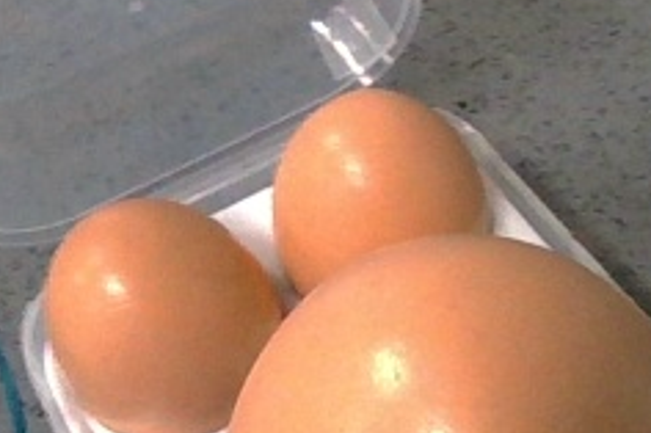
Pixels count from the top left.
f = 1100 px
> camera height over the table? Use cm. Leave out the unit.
20.2
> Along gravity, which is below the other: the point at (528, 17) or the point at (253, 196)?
point at (528, 17)
